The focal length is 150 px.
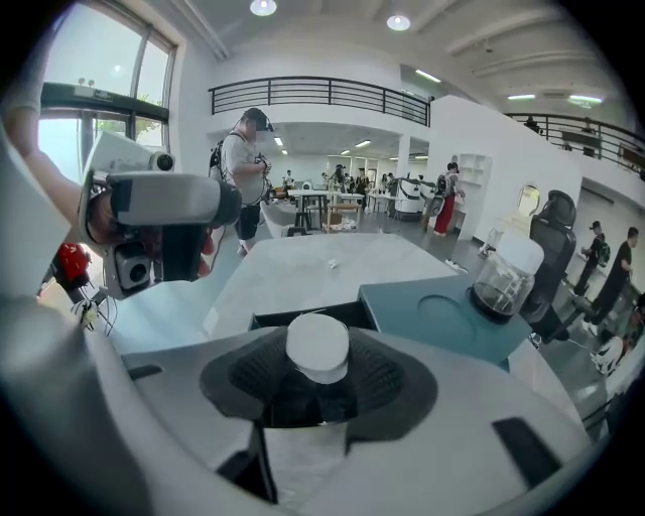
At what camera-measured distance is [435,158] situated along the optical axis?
2.994 metres

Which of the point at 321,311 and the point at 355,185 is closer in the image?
the point at 321,311

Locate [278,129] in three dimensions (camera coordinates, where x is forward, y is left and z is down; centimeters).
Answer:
(316.6, 109.5, -318.8)

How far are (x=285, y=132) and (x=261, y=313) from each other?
464.7 cm

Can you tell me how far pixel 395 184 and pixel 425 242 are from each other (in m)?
1.724

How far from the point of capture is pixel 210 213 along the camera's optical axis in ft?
0.222

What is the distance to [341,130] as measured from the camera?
332.6 centimetres

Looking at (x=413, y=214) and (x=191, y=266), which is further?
(x=413, y=214)

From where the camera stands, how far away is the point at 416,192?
10.326 ft

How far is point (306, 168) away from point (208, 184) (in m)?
5.137

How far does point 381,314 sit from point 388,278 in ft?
0.812

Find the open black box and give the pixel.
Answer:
[293,316]

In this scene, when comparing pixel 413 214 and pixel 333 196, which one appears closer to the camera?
pixel 333 196

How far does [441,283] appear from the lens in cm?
18.6

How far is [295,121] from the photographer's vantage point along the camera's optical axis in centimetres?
283.9

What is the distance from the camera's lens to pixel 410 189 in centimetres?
309.2

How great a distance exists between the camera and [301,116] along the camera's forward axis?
2.803 m

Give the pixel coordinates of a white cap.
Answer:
[317, 348]

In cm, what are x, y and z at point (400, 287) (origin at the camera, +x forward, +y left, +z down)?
(19.0, -10.7, 4.6)
